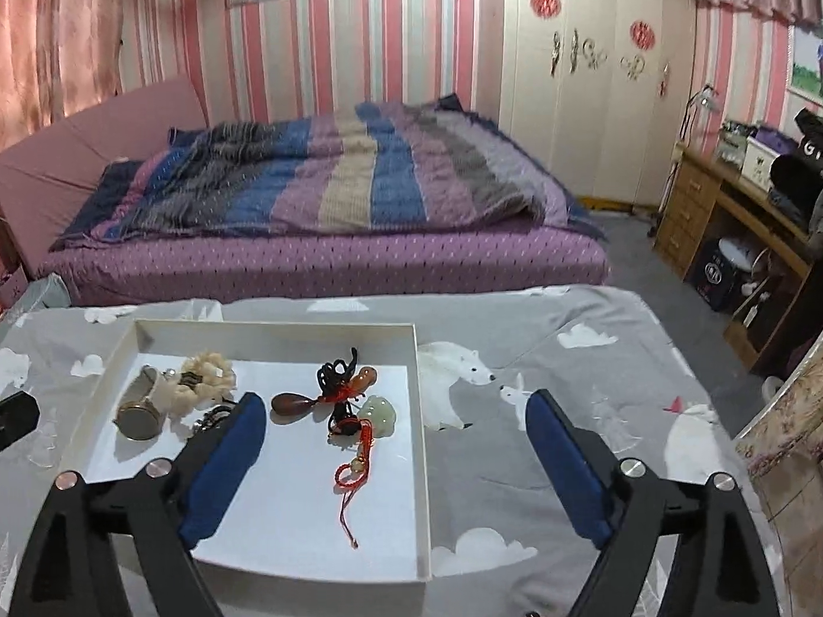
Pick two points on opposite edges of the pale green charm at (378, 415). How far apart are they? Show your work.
Physical size ≈ 3.7 cm
Edge pixels: (366, 399), (392, 433)
Size in pixels = √((392 - 366)² + (433 - 399)²) = 43 px
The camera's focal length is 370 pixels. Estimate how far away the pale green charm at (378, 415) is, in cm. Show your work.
Depth = focal length · physical size / size in pixels = 370 · 3.7 / 43 = 31.8 cm
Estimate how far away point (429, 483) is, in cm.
26.2
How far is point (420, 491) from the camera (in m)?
0.24
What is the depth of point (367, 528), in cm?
23.2
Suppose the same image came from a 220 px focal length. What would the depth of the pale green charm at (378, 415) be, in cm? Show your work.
Depth = focal length · physical size / size in pixels = 220 · 3.7 / 43 = 18.9 cm
